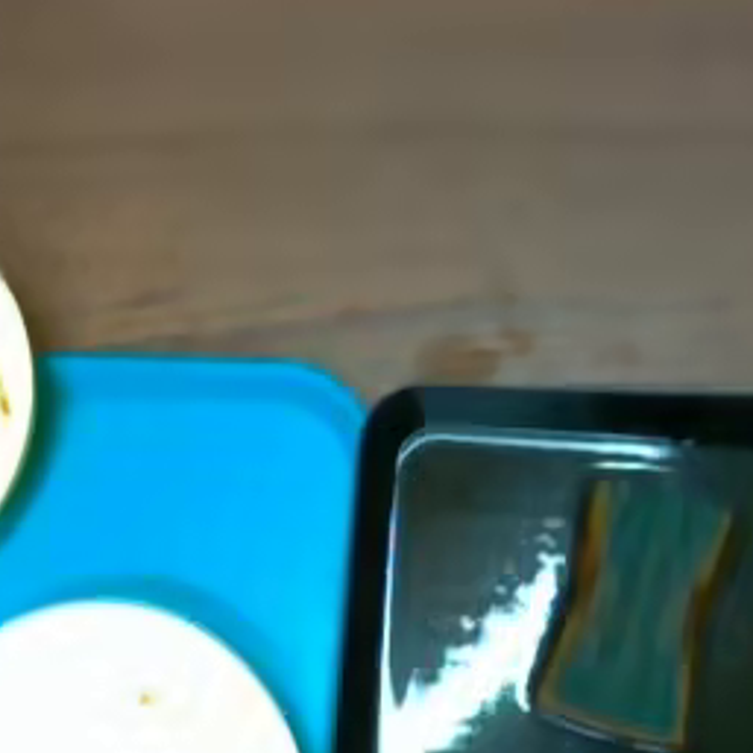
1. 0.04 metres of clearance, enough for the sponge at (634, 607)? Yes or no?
no
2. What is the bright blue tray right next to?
The bright blue tray is next to a black tray.
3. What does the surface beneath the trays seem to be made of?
Wood, or something wood-like
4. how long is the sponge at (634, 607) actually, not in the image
0.111 metres
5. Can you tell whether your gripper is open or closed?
No, your gripper isn't visible in this photo, so you can't tell whether it is open or closed.
